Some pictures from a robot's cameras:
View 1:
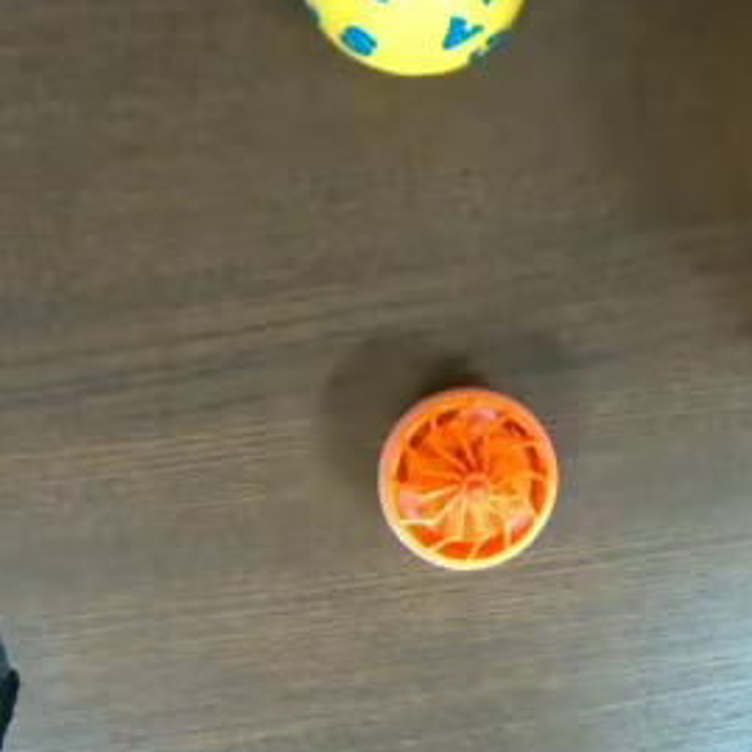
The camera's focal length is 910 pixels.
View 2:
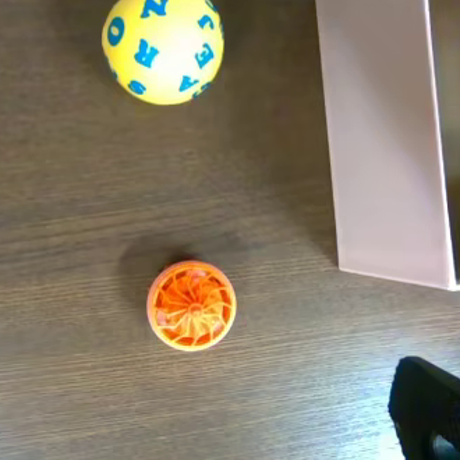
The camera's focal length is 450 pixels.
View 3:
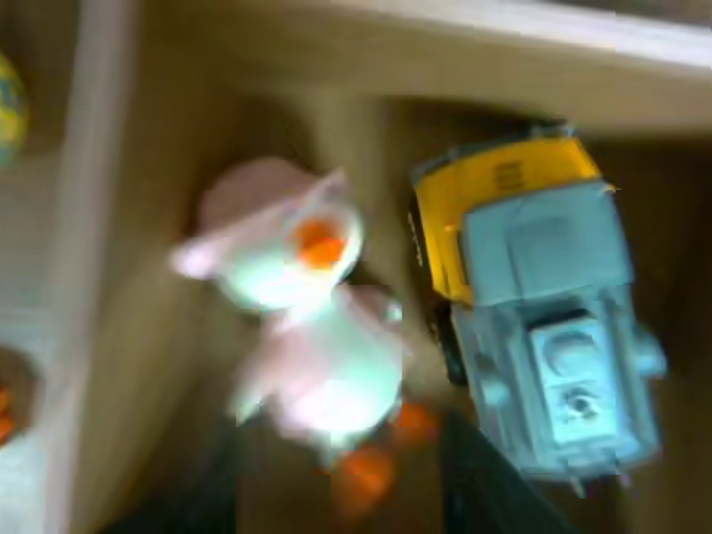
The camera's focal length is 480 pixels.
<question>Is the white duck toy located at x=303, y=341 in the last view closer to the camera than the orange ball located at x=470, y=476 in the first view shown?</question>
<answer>yes</answer>
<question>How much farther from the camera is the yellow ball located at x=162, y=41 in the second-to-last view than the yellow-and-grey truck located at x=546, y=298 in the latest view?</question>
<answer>9.8 cm</answer>
